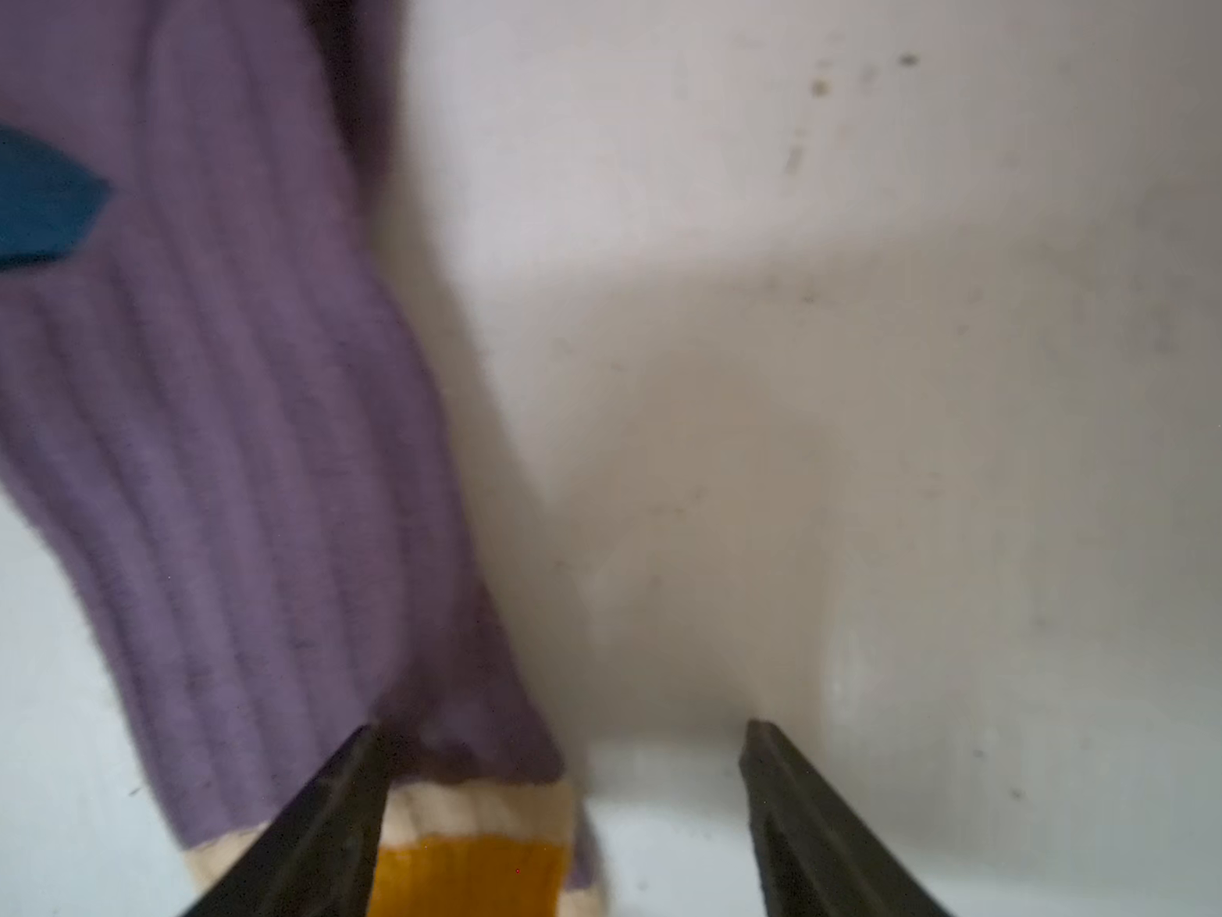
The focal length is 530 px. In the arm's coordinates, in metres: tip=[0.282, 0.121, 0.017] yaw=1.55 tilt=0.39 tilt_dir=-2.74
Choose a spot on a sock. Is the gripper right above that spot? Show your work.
Sock: at (158, 323)
Spot straight below the gripper: (562, 737)
Gap right in the image ≈ -0.066 m
Gap up in the image ≈ 0.072 m
Image right, in the arm's axes = (cos(yaw), sin(yaw)) = (cos(1.55), sin(1.55)) = (0.021, 1.000)
Image up, in the arm's axes = (-sin(yaw), cos(yaw)) = (-1.000, 0.021)
Move = gap right × image right + gap up × image up = -0.066 × (0.021, 1.000) + 0.072 × (-1.000, 0.021) = (-0.073, -0.064) m
Goal = tip + move = (0.282, 0.121) + (-0.073, -0.064) = (0.209, 0.057) m
Distance to move = √((-0.073)² + (-0.064)²) = 0.097 m
Lined up (within 0.02 m)? 0.097 ≥ 0.02, so no
